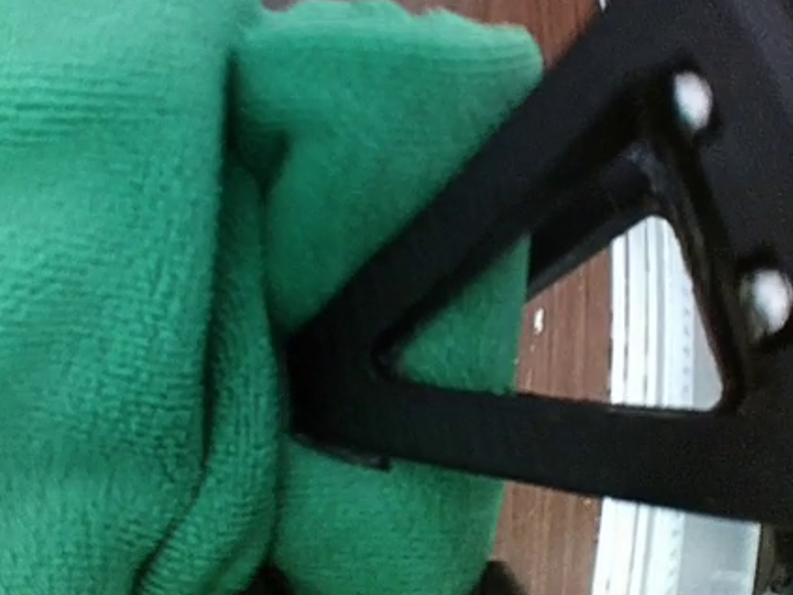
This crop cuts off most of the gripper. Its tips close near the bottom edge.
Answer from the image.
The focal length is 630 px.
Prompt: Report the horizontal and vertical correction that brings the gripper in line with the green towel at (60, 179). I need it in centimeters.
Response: Left by 3.4 cm, up by 6.9 cm.

